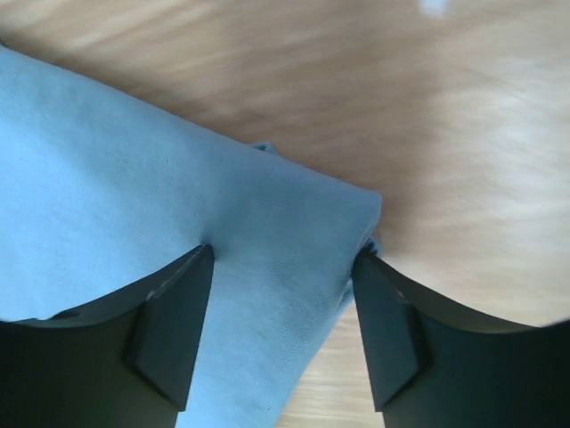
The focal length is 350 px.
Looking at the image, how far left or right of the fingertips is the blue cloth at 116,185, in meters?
For the blue cloth at 116,185: 0.072 m to the left.
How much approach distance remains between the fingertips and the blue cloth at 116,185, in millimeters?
About 24 mm, forward only.
